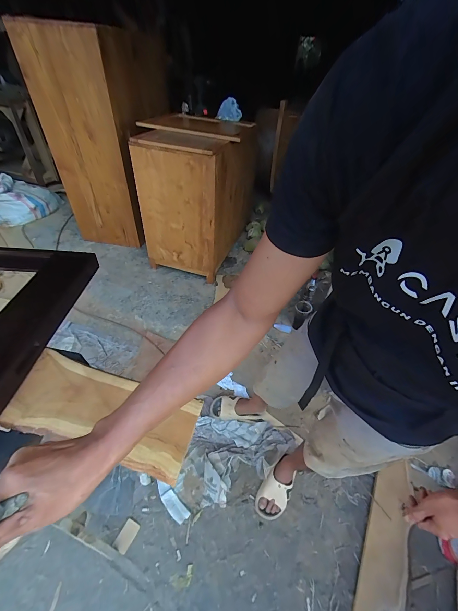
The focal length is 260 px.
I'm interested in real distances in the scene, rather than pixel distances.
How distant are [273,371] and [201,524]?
70.7 cm

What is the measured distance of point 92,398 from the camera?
1.740 feet

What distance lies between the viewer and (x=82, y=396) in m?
0.536

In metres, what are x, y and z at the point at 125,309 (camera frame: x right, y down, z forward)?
(-0.651, 0.025, 1.649)

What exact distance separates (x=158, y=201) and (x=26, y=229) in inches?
56.37

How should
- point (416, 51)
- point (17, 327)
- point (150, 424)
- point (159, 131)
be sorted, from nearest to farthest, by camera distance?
point (416, 51), point (150, 424), point (17, 327), point (159, 131)

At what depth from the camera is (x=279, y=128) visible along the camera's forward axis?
200.1 cm

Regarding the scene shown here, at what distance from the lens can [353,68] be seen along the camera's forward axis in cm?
19.3

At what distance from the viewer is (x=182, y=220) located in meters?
1.529

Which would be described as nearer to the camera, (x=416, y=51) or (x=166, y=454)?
(x=416, y=51)

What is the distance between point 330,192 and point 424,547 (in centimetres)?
137.8

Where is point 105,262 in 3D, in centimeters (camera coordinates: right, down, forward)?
(-87.5, -30.8, 186.0)

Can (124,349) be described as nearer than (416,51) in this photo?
No

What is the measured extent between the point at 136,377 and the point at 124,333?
0.338 m

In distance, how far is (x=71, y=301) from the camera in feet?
2.442

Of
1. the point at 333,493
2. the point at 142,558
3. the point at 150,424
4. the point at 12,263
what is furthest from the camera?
the point at 333,493

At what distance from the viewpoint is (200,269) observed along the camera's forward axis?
1.726 meters

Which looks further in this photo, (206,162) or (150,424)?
(206,162)

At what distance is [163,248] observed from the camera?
5.653 ft

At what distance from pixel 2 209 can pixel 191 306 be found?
181.0 cm

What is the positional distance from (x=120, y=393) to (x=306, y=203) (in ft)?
1.658

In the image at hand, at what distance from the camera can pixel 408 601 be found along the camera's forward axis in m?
0.861

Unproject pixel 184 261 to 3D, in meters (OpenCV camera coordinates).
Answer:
(-0.302, -0.295, 1.765)
